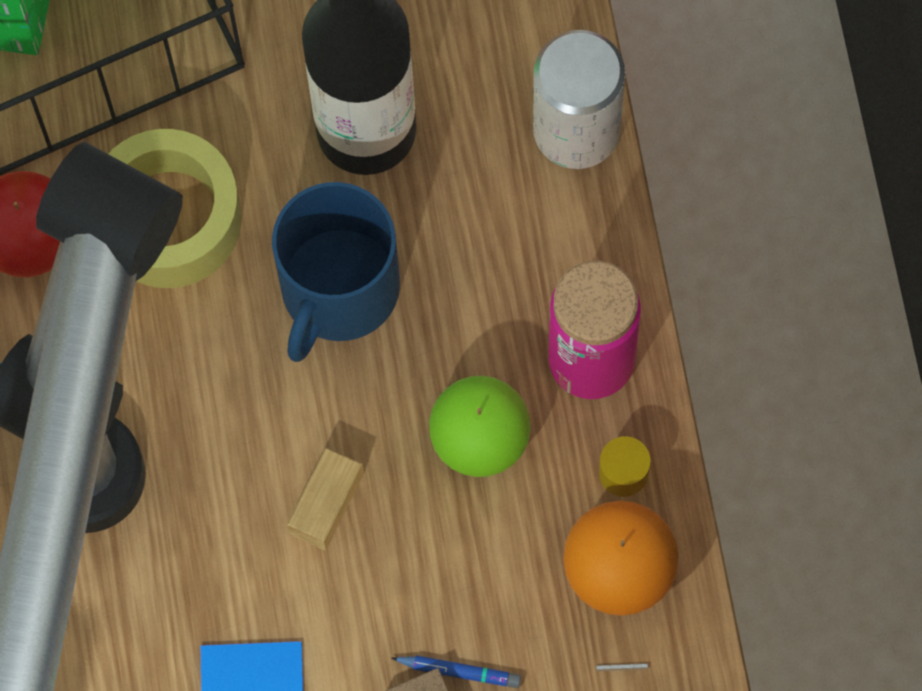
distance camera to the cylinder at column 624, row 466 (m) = 2.5
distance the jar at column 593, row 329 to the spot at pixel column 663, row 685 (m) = 0.3
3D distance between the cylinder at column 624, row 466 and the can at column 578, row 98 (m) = 0.3
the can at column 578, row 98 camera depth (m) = 2.5
